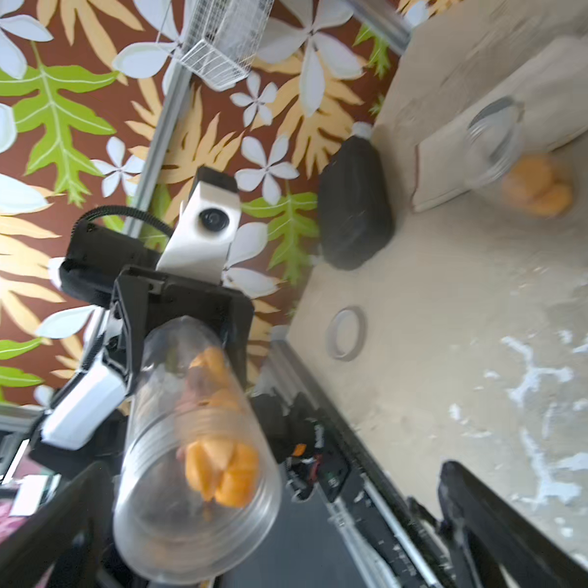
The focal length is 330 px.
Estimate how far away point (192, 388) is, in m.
0.155
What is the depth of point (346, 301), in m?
0.640
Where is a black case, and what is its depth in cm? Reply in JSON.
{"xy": [355, 213], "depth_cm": 57.6}
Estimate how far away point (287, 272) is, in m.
0.829
